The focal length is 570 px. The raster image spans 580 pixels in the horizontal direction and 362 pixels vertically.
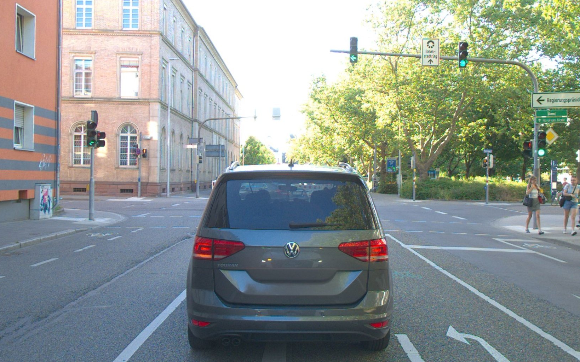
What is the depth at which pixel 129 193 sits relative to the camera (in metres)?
36.9

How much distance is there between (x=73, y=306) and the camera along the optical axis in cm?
683

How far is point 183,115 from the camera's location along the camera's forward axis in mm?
44598

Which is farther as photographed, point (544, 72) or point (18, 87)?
point (544, 72)

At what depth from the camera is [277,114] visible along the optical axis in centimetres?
4048

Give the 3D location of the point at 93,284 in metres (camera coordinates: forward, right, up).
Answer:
(8.25, -2.82, -1.42)

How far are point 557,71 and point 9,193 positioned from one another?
41.1 meters

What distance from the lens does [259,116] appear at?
40.3m

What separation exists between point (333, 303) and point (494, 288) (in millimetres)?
4683

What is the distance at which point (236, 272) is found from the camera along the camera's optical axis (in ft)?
14.5

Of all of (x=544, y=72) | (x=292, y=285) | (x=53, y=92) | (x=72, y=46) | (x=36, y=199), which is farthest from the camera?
(x=544, y=72)

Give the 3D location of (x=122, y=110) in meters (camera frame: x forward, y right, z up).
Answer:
(36.87, -10.79, 4.35)

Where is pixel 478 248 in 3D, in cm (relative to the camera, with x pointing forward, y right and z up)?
(1316, 435, -149)

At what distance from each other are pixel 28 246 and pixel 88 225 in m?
4.93

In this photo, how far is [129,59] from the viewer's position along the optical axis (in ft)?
121

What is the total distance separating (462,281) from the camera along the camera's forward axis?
342 inches

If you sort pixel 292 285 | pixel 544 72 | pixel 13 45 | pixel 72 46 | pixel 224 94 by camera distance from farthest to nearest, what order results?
pixel 224 94
pixel 544 72
pixel 72 46
pixel 13 45
pixel 292 285

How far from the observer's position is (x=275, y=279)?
171 inches

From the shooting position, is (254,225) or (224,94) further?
(224,94)

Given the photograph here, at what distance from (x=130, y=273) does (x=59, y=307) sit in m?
2.38

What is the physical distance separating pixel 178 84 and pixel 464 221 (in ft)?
90.3

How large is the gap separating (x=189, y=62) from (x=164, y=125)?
11.0 meters

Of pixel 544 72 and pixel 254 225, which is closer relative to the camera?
pixel 254 225
